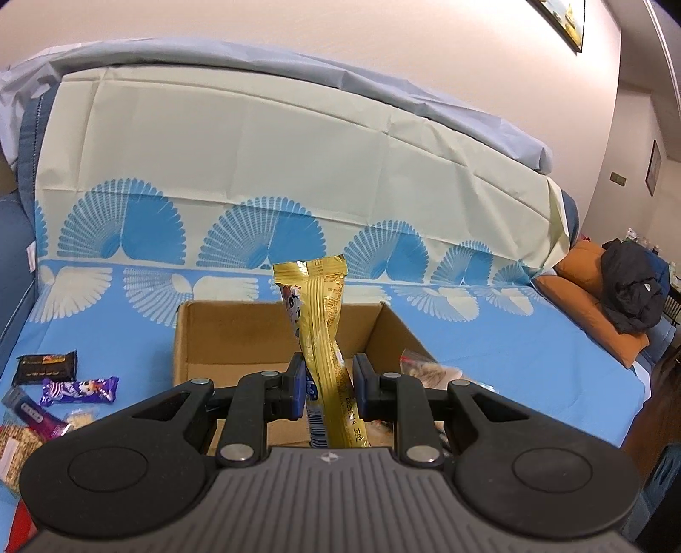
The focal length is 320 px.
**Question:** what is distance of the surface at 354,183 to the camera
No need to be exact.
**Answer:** 0.67 m

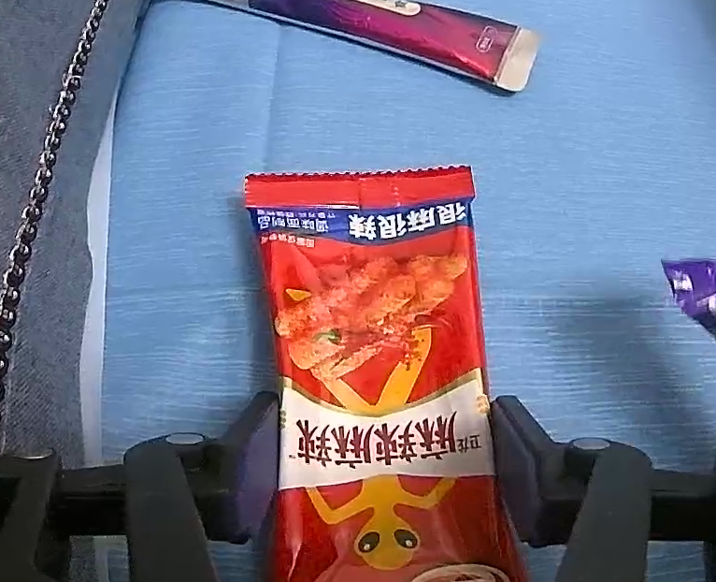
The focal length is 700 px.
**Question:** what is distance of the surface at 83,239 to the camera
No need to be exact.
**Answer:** 0.20 m

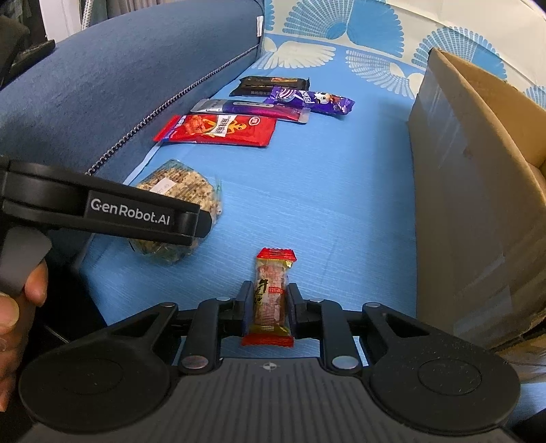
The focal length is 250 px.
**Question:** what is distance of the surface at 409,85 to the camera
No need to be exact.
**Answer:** 0.41 m

